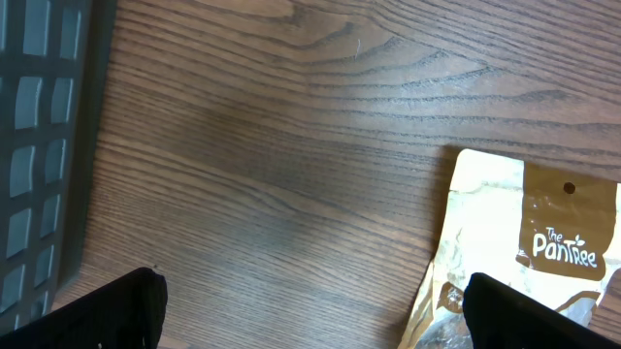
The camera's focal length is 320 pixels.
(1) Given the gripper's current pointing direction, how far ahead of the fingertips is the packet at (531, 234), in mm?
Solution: That'd be 85 millimeters.
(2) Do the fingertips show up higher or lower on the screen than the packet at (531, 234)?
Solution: The fingertips are lower in the photo.
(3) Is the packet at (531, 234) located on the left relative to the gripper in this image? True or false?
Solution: False
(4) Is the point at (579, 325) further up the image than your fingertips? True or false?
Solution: False.
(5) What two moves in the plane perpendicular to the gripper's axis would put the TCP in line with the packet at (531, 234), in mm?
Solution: Shift 134 millimeters right and 44 millimeters down.
